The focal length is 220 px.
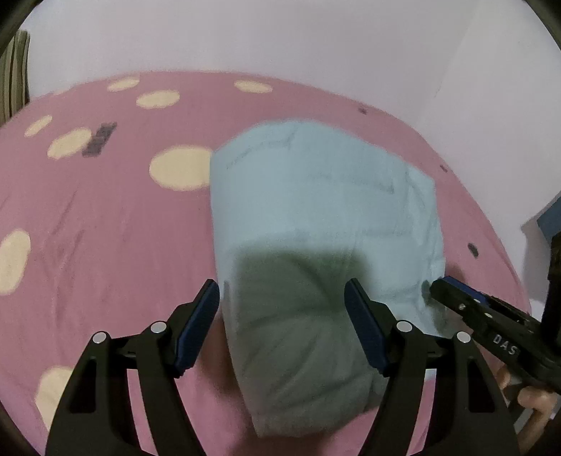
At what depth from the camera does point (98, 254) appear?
0.151 meters

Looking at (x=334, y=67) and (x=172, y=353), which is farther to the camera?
(x=334, y=67)

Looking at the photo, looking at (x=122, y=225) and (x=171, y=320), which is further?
(x=122, y=225)

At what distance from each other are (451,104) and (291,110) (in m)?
0.817

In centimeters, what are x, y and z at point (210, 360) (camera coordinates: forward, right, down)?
(12.5, -4.8, 9.0)

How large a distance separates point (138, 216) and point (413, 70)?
1036 mm

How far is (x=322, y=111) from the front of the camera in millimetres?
517

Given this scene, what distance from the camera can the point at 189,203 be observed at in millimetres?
226

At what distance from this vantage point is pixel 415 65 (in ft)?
1.944

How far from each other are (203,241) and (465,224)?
53.1cm

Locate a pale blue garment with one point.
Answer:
(318, 218)

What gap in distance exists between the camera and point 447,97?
0.660m

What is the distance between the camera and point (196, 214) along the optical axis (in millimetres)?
218

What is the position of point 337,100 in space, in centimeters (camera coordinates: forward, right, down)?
(63.6, 18.7, -42.7)

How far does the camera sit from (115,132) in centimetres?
26.7

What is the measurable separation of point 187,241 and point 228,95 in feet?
1.336

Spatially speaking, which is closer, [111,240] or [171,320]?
[171,320]

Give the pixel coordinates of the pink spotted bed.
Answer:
(104,211)

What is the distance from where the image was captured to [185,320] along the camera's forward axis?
0.250 ft
